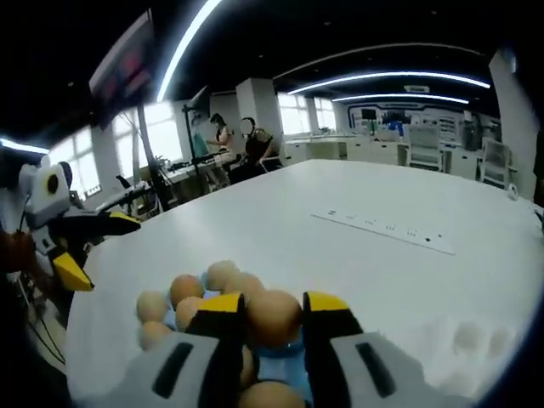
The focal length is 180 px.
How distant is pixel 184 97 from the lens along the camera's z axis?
131.46 inches

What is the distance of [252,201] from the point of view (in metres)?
0.496

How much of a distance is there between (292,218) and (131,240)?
1.446 feet

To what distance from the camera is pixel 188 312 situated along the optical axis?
116 millimetres

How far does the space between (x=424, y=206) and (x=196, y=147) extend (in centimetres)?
180.0

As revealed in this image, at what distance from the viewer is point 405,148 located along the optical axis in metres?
1.785

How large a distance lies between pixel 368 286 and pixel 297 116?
6014 millimetres

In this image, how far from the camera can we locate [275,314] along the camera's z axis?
0.089 m

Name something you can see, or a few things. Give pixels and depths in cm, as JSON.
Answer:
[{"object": "egg", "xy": [274, 317], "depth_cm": 8.7}]

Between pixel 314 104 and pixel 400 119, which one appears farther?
pixel 314 104

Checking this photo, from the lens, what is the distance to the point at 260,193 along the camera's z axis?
0.556m

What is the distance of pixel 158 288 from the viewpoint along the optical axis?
8.20 inches

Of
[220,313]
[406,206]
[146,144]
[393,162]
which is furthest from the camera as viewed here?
[393,162]

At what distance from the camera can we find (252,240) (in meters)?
0.309

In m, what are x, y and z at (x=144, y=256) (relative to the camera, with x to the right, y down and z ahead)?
(-0.274, 0.097, 0.294)

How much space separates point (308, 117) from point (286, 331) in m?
6.389

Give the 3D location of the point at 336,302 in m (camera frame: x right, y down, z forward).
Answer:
(0.034, 0.051, 0.085)

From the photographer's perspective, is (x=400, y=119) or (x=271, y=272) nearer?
(x=271, y=272)
